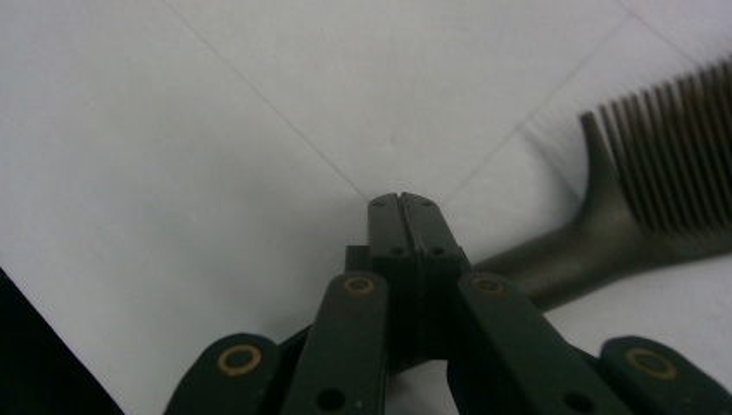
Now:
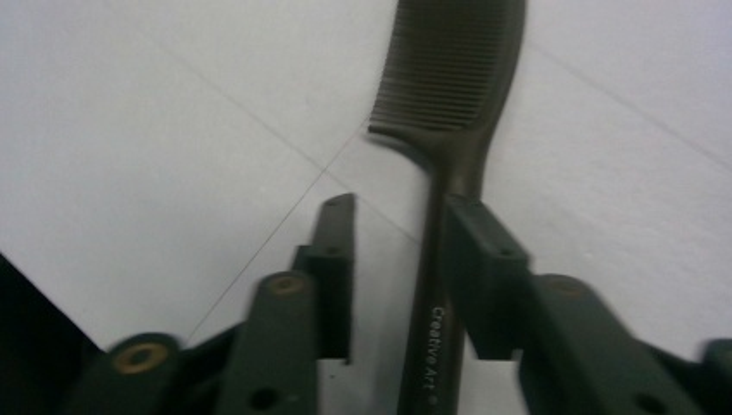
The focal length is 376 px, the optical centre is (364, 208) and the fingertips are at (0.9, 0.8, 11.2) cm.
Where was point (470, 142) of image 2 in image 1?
[619, 237]
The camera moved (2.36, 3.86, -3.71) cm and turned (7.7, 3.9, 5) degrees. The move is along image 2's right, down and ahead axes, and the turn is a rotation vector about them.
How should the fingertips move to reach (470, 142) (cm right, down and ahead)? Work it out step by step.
Match in image 1: (619, 237)
Lens distortion: small
With the camera's turn undone = (619, 237) rotated by (-7.7, -3.9, -5) degrees = (590, 265)
Shift in y = 265 - 142 = 123 px
Pixels from centre = 265 - 208 = 57 px
Depth = (focal length * move down - pixels from centre * move ahead) / shift = (376 * 3.86 - 57 * (-3.71)) / 123 = (1451.36 - (-211.47)) / 123 = 1662.83 / 123 = 13.5 cm
Right of the camera = (x - centre x) * depth / focal length = (470 - 364) * 13.5 / 376 = 3.8 cm
Down from the camera = (y - centre y) * depth / focal length = (142 - 208) * 13.5 / 376 = -2.4 cm
From the fingertips = (right, down, depth) - fingertips = (3.8, -2.4, 13.5) - (0.9, 0.8, 11.2) = (2.9, -3.2, 2.3) cm
Between the fingers? no
